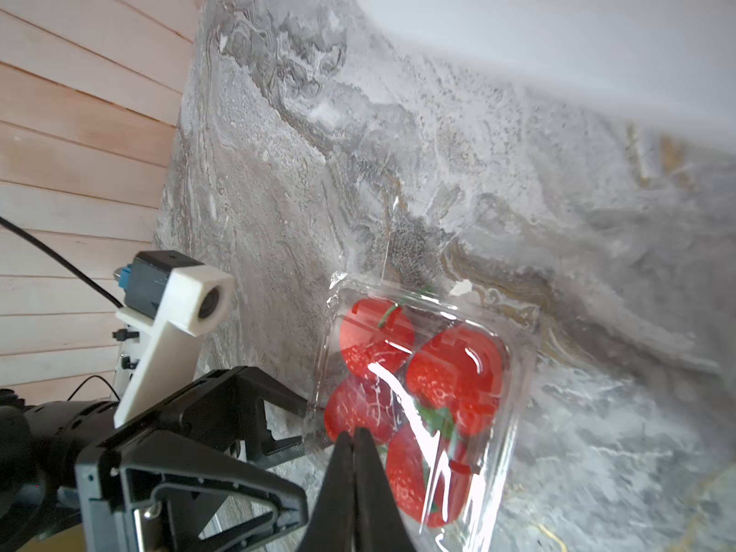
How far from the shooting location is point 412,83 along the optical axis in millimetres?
183

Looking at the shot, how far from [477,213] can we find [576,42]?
74 mm

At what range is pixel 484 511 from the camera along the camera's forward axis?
0.488 ft

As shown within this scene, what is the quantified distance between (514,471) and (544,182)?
121 millimetres

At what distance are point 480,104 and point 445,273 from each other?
8.1 cm

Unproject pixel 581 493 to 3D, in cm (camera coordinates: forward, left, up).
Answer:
(12.7, -8.4, -8.0)

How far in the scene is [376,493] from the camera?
6.4cm

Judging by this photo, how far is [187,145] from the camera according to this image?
16.19 inches

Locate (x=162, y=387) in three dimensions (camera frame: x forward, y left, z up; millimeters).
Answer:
(157, 107, -54)

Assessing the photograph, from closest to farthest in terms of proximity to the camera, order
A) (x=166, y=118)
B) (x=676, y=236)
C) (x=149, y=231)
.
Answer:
(x=676, y=236) < (x=166, y=118) < (x=149, y=231)

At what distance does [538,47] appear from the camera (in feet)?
0.461

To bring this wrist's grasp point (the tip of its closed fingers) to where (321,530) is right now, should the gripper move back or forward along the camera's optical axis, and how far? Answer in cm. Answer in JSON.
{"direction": "back", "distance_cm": 3.7}

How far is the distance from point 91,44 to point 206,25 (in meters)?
0.150

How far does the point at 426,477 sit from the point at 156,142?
56.2 cm

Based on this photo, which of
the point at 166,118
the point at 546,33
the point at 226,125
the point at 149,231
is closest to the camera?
the point at 546,33

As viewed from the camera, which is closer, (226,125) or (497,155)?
(497,155)

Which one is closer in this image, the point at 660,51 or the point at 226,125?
the point at 660,51

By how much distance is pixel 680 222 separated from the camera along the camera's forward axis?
0.365ft

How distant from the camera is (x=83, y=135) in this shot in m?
0.413

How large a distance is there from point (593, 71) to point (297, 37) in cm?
22.8

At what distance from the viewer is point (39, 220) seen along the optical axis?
0.431 metres

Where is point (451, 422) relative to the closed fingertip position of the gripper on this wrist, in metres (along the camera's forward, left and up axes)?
(0.028, -0.036, -0.004)

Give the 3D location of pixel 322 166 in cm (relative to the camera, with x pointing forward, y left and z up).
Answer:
(23.1, 3.5, 7.7)

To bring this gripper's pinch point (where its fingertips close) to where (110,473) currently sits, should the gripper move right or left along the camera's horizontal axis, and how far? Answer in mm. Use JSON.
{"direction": "left", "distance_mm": 103}

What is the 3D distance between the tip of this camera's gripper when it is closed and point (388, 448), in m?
0.047

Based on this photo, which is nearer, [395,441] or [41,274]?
[395,441]

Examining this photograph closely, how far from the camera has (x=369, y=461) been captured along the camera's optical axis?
0.244ft
